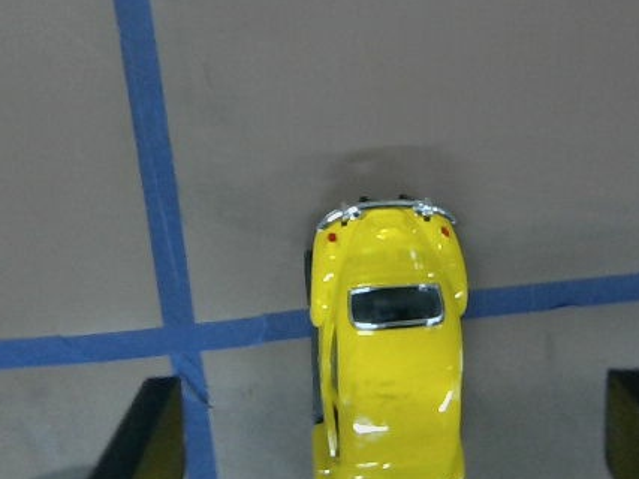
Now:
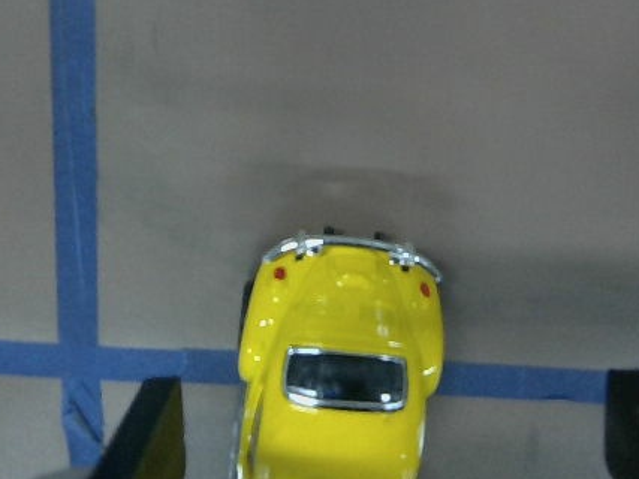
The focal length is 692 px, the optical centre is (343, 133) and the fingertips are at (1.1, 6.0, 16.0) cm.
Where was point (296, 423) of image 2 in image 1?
[365, 344]
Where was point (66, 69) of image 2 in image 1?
[142, 109]
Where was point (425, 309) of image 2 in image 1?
[447, 246]
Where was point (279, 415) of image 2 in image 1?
[351, 340]
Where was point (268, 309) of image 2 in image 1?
[328, 265]
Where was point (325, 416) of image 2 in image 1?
[385, 335]
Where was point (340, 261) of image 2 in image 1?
[376, 220]
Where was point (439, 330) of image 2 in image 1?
[460, 261]
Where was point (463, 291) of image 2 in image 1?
[474, 231]
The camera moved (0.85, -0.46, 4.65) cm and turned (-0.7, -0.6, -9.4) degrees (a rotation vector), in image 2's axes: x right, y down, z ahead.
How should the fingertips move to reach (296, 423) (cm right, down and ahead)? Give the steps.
Match in image 1: (365, 344)
Lens distortion: small
With the camera's turn undone = (365, 344) rotated by (0.7, 0.6, 9.4) degrees = (338, 336)
Shift in y = 336 - 423 = -87 px
Pixels from centre = 336 - 133 = 203 px
Depth = (focal length * move down - pixels from centre * move ahead) / shift = (692 * (-0.46) - 203 * 4.65) / (-87) = (-318.32 - 943.95) / (-87) = -1262.27 / (-87) = 14.5 cm
Right of the camera = (x - centre x) * depth / focal length = (296 - 343) * 14.5 / 692 = -1.0 cm
Down from the camera = (y - centre y) * depth / focal length = (423 - 133) * 14.5 / 692 = 6.1 cm
From the fingertips = (right, down, depth) - fingertips = (-1.0, 6.1, 14.5) - (1.1, 6.0, 16.0) = (-2.1, 0.1, -1.5) cm
Is that point where the fingertips would close? maybe
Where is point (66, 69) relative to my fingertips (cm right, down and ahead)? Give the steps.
Match in image 1: (142, 109)
Lens distortion: small
With the camera's turn undone = (142, 109) rotated by (0.7, 0.6, 9.4) degrees = (157, 69)
Shift in x = 157 - 66 = 91 px
Pixels from centre = 157 - 343 = -186 px
Depth = (focal length * move right - pixels from centre * move ahead) / shift = (692 * 0.85 - (-186) * 4.65) / 91 = (588.2 - (-864.9)) / 91 = 1453.1 / 91 = 16.0 cm
Right of the camera = (x - centre x) * depth / focal length = (66 - 343) * 16.0 / 692 = -6.4 cm
Down from the camera = (y - centre y) * depth / focal length = (69 - 133) * 16.0 / 692 = -1.5 cm
From the fingertips = (right, down, depth) - fingertips = (-6.4, -1.5, 16.0) - (1.1, 6.0, 16.0) = (-7.5, -7.5, 0.0) cm
Is that point where the fingertips would close? no
